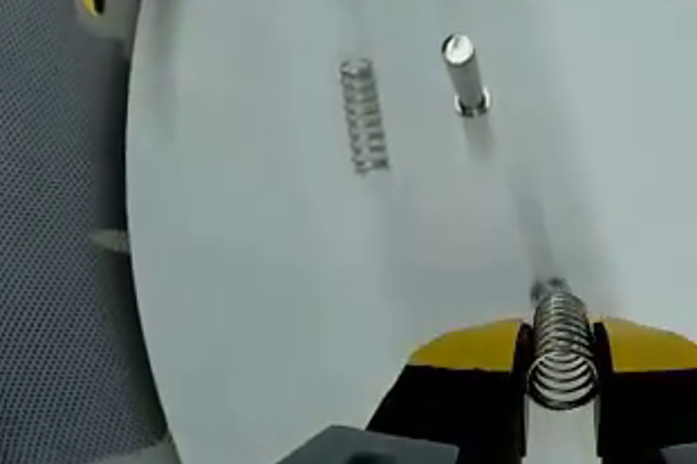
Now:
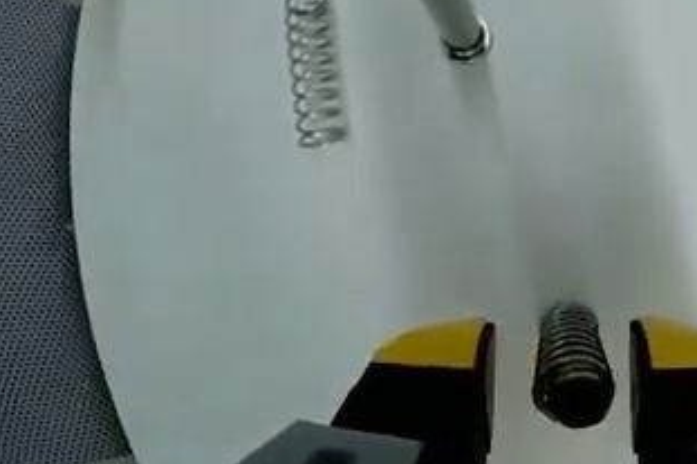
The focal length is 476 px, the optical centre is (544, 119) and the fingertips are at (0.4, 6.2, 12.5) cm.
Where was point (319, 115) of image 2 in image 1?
[368, 150]
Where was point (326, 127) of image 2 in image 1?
[373, 158]
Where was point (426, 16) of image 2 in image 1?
[451, 87]
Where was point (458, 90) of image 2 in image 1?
[468, 138]
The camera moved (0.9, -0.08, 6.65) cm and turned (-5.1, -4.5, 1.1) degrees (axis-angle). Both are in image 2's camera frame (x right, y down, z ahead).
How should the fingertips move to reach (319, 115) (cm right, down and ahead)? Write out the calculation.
Same point in image 1: (368, 150)
Lens distortion: significant, but it mostly cancels in the depth
With the camera's turn undone = (368, 150) rotated by (5.1, 4.5, -1.1) degrees = (410, 110)
Parallax in x = 410 - 319 = 91 px
Pixels from centre = 410 - 544 = -134 px
Depth = (focal length * move right - pixels from centre * move ahead) / parallax = (476 * 0.9 - (-134) * 6.65) / 91 = (428.4 - (-891.1)) / 91 = 1319.5 / 91 = 14.5 cm
Right of the camera: about -7.5 cm
Down from the camera: about -0.1 cm
From the fingertips = (right, down, depth) - fingertips = (-7.5, -0.1, 14.5) - (0.4, 6.2, 12.5) = (-7.9, -6.3, 2.0) cm
Between the fingers? no
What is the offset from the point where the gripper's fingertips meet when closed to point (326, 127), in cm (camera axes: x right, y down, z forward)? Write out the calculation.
Same point in image 1: (373, 158)
Lens distortion: significant, but it mostly cancels in the depth
With the camera's turn undone = (373, 158) rotated by (5.1, 4.5, -1.1) degrees = (415, 118)
Parallax in x = 415 - 326 = 89 px
Pixels from centre = 415 - 544 = -129 px
Depth = (focal length * move right - pixels from centre * move ahead) / parallax = (476 * 0.9 - (-129) * 6.65) / 89 = (428.4 - (-857.85)) / 89 = 1286.25 / 89 = 14.5 cm
Right of the camera: about -7.2 cm
Down from the camera: about 0.3 cm
From the fingertips = (right, down, depth) - fingertips = (-7.2, 0.3, 14.5) - (0.4, 6.2, 12.5) = (-7.6, -5.9, 2.0) cm
Between the fingers? no
